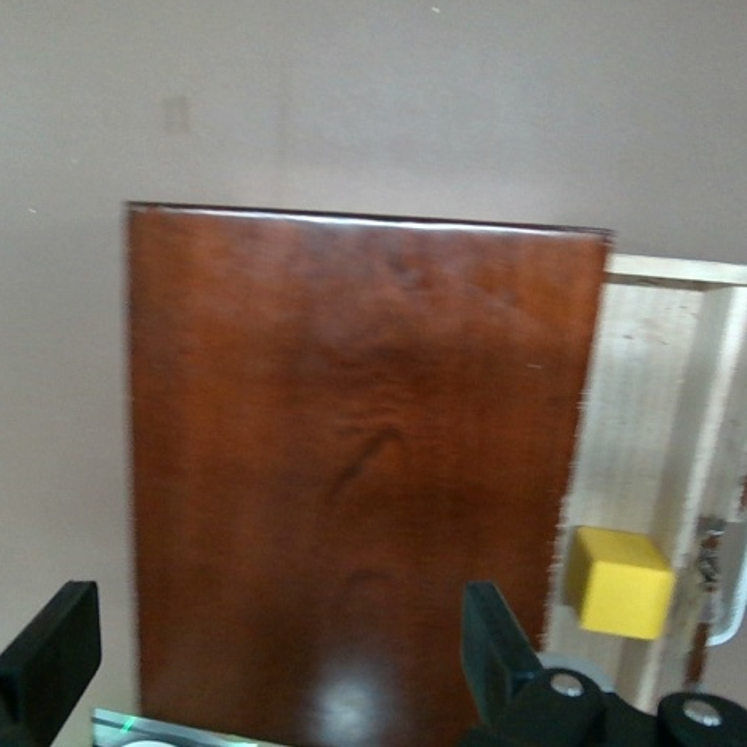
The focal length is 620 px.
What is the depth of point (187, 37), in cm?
51.1
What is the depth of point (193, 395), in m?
0.357
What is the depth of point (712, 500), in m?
0.364
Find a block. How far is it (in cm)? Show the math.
Pixel: (620, 580)
Edge pixels: (609, 632), (628, 532)
Size in pixels = sqrt((628 - 609)**2 + (632 - 532)**2) = 102 px
Physical size ~ 6.6 cm
Depth = focal length * physical size / size in pixels = 620 * 6.6 / 102 = 40.1 cm
